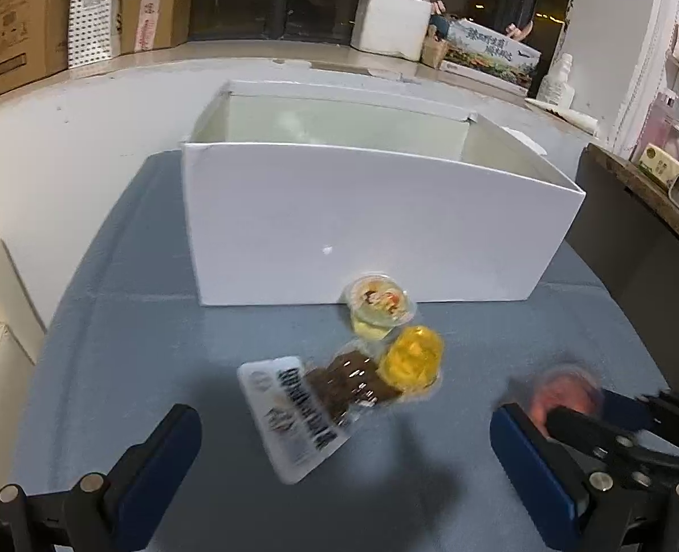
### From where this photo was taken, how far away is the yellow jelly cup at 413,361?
Approximately 19.8 cm.

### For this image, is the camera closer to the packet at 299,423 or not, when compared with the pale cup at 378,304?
Yes.

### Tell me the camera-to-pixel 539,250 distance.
Approximately 25.3 cm.

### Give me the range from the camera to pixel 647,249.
Approximately 91.1 cm.

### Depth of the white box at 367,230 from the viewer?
Approximately 21.6 cm.

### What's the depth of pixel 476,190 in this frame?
Approximately 20.5 cm.

